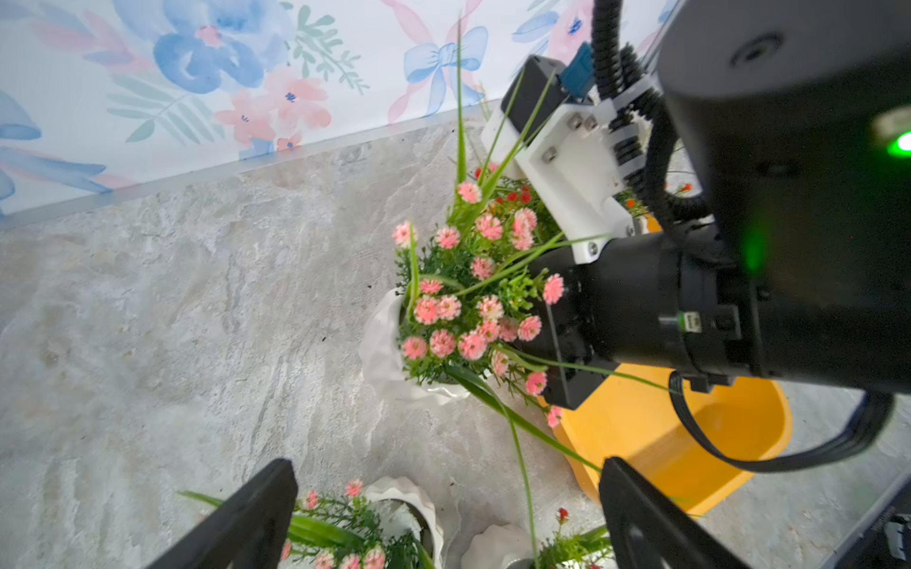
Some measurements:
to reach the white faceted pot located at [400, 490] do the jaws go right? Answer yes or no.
no

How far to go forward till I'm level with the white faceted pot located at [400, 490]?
9.6 cm in the pointing direction.

